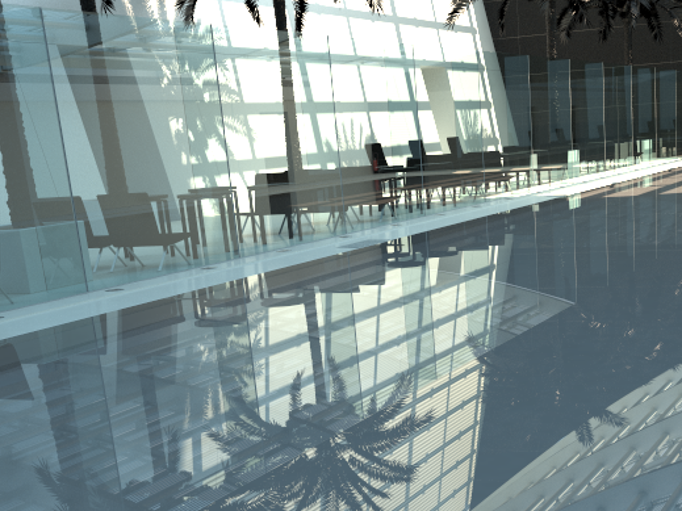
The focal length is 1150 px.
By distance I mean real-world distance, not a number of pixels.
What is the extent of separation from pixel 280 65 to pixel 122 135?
3475 millimetres

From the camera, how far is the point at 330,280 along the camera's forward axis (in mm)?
11888

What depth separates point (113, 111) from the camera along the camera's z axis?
1265 centimetres

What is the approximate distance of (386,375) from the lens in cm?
681

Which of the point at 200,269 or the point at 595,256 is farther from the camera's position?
the point at 200,269

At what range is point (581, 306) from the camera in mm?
8826

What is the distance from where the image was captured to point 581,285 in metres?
10.0

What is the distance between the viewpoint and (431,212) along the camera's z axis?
65.0ft

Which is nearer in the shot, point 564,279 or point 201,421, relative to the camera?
point 201,421

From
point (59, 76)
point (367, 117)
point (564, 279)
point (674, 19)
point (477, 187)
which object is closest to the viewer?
point (564, 279)

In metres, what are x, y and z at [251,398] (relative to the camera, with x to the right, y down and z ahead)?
(-0.50, 0.79, 6.48)

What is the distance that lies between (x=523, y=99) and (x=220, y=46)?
10846mm

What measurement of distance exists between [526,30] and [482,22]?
1502 millimetres

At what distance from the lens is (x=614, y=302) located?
889cm

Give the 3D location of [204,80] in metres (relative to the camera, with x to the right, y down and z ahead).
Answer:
(-1.53, -1.92, 14.13)

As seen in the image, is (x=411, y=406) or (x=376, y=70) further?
(x=376, y=70)

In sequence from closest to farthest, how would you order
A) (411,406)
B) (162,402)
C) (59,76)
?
1. (411,406)
2. (162,402)
3. (59,76)

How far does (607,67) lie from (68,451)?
25.9 metres

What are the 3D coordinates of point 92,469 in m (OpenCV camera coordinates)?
(-1.13, 0.96, 5.23)

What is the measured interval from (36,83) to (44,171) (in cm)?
79

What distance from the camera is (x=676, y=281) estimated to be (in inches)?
385

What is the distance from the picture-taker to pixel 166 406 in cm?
646

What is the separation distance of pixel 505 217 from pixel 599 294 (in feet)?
30.5
